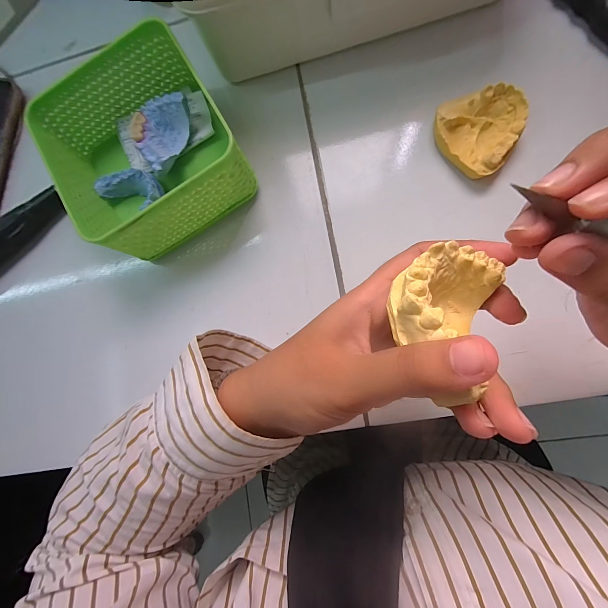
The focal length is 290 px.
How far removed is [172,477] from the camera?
6.51 inches

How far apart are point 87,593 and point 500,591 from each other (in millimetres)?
234

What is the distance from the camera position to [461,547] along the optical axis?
0.157m

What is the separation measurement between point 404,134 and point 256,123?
12.9 cm

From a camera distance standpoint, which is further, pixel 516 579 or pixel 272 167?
pixel 272 167

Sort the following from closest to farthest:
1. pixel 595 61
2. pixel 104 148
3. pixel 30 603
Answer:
1. pixel 30 603
2. pixel 595 61
3. pixel 104 148

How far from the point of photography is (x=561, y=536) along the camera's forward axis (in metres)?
0.162

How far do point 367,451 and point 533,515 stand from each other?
0.579 feet

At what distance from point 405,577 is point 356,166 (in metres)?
0.284

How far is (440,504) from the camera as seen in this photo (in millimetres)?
181

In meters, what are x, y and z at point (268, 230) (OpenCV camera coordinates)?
(-0.032, -0.065, 0.253)

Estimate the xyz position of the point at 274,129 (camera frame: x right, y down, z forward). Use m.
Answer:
(-0.026, -0.156, 0.257)

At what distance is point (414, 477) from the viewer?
0.729 feet

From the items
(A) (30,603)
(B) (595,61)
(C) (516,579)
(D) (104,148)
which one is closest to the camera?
(C) (516,579)

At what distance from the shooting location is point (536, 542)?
6.48 inches

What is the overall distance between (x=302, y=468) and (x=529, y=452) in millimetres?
326

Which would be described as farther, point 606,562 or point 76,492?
point 76,492

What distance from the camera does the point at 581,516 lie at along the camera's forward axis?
165mm

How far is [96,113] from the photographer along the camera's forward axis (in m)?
0.245

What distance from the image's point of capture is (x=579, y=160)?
0.286ft

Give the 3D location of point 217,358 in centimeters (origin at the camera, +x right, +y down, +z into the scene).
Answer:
(-6.7, 4.2, 22.3)

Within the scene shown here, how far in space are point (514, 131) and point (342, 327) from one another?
0.708 ft

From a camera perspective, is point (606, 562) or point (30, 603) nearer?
point (606, 562)
